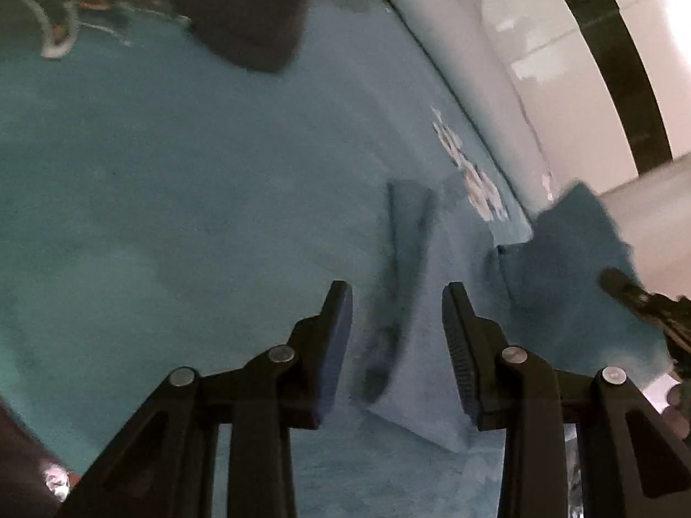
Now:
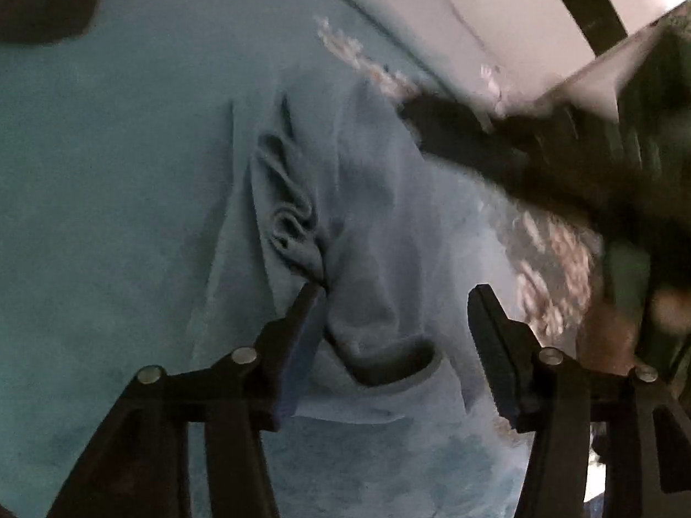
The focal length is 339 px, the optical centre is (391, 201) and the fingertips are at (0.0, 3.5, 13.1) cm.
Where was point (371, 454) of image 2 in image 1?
[443, 474]
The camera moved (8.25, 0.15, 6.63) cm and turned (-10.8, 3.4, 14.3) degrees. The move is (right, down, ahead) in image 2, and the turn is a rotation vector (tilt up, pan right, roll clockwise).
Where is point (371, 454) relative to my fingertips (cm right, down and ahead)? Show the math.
In image 1: (443, 474)
Lens distortion: too large to triangulate
Depth by eye ≈ 15.7 cm
Right of the camera ≈ -1.2 cm
Down from the camera ≈ 14.8 cm
From the fingertips = (right, down, depth) - fingertips = (-1.2, 14.8, 15.7) - (0.0, 3.5, 13.1) = (-1.2, 11.3, 2.6) cm
Between the fingers? no
